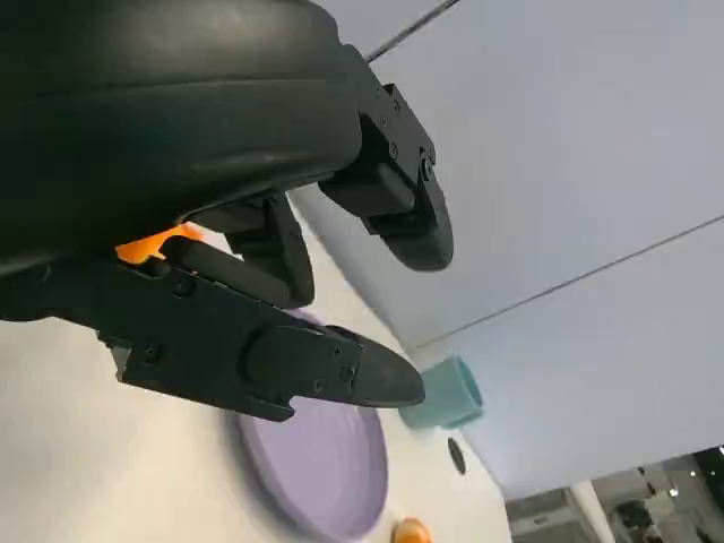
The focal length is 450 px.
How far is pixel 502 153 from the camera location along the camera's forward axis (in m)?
0.51

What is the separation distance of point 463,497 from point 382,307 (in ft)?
0.97

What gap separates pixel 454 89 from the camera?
501mm

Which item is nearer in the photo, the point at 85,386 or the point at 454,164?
the point at 85,386

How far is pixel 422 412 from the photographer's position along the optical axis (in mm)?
586

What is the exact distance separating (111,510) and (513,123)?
0.49 meters

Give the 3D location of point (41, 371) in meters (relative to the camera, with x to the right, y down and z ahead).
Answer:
(-0.164, 0.050, 0.221)

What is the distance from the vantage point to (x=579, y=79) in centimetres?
46.2

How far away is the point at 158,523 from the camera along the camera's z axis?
23.8 cm

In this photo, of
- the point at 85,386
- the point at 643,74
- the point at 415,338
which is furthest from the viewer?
the point at 415,338

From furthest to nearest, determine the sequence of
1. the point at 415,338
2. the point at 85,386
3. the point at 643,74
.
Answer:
the point at 415,338
the point at 643,74
the point at 85,386

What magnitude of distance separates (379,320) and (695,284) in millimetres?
405

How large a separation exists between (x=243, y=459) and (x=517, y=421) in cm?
50.7

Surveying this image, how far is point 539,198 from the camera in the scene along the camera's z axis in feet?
1.72

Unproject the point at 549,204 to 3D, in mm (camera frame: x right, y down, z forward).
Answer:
(213, -82, 523)

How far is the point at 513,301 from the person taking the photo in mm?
599

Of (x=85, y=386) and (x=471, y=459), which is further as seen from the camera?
(x=471, y=459)

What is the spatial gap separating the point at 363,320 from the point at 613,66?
41.4 centimetres

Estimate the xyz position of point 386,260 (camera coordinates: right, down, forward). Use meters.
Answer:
(0.025, -0.018, 0.626)

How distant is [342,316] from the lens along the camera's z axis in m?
0.57

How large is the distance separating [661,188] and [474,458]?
0.52 meters

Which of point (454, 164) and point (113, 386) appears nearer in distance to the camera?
point (113, 386)

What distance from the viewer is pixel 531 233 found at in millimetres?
544
